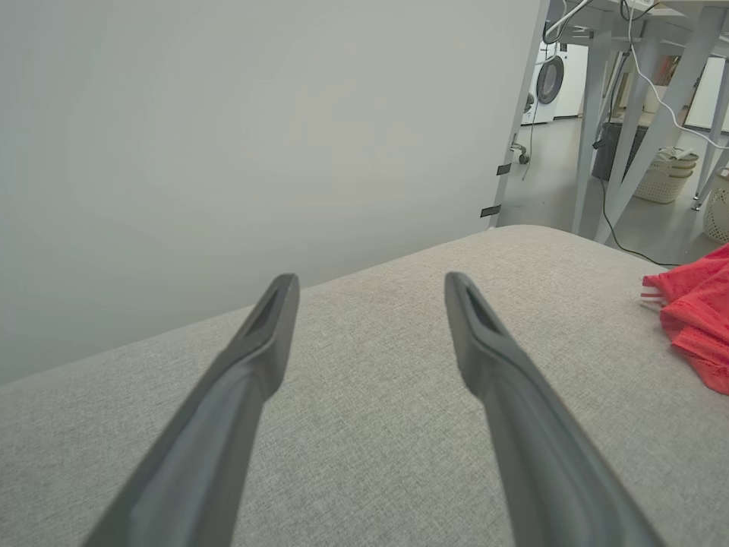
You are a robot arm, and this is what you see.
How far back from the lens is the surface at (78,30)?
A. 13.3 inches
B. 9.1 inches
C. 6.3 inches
A
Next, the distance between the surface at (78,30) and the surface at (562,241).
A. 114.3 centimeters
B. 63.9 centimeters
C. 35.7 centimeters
B
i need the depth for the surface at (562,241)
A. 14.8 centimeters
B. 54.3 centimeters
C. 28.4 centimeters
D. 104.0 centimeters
B
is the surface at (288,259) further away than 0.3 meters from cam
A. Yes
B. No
A
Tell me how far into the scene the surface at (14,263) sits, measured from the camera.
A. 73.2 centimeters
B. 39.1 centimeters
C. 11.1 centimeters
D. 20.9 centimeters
B
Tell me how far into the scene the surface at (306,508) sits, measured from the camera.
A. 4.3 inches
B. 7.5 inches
B
